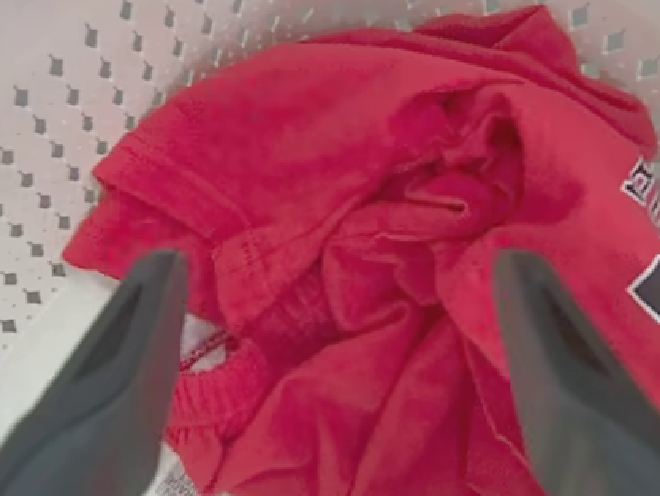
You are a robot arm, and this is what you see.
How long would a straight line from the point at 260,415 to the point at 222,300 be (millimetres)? Roughly 38 mm.
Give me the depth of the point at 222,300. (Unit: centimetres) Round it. About 26 cm.
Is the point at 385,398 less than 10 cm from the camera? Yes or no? No.
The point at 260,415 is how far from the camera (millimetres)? Estimated at 251 mm.
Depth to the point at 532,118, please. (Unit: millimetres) It's roughly 192 mm from the lens.
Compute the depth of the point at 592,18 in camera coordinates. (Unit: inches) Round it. Roughly 8 in.
